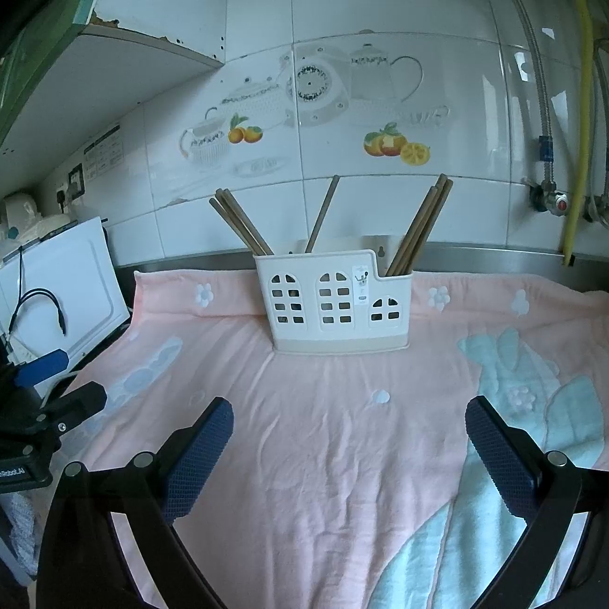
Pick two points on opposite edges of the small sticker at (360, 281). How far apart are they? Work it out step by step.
Real size ≈ 5.0 cm
Opposite edges: (360, 265), (360, 305)
Size in pixels = 305 − 265 = 40 px
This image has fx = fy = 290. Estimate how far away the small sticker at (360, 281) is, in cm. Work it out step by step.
Depth = focal length × real size ÷ size in pixels = 290 × 5.0 ÷ 40 = 36.2 cm
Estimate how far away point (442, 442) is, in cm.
25.3
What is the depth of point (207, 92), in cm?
34.3
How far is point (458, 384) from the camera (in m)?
0.32
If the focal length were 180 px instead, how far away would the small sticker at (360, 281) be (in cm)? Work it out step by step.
Depth = focal length × real size ÷ size in pixels = 180 × 5.0 ÷ 40 = 22.5 cm
